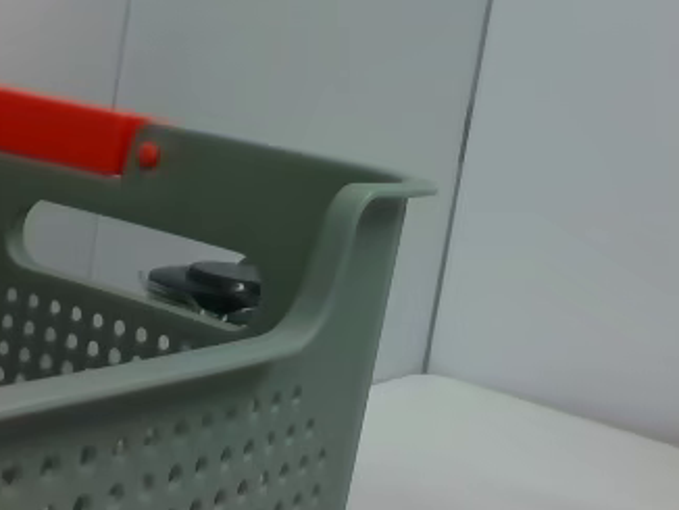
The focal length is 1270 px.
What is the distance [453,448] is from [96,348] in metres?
0.388

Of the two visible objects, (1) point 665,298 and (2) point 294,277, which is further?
(1) point 665,298

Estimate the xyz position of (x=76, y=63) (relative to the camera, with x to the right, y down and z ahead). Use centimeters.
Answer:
(-12.3, -9.0, 58.4)

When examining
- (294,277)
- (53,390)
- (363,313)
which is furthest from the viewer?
(294,277)

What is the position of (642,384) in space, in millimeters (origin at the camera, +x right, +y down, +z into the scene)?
(210, 89, 910)

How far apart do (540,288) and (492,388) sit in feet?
0.278

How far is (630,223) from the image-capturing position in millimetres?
903

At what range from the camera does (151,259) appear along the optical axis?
0.667 metres

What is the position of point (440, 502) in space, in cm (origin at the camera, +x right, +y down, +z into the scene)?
(5.3, 13.2, 69.4)

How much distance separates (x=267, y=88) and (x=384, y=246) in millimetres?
386

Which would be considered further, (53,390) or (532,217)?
(532,217)

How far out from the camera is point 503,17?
0.930 metres

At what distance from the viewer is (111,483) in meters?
0.257

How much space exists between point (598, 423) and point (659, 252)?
12.7cm

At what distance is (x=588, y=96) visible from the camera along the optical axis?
90.7cm

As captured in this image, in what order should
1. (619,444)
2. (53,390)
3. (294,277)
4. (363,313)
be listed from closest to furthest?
(53,390), (363,313), (294,277), (619,444)

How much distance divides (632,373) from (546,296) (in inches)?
3.09

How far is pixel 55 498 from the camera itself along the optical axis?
24.2cm

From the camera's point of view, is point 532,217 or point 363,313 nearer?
point 363,313

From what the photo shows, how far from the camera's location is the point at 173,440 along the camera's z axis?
27.6 cm

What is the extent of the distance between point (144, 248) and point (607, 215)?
383 millimetres

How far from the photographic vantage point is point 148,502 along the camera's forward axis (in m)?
0.270

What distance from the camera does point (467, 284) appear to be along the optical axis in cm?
96.0
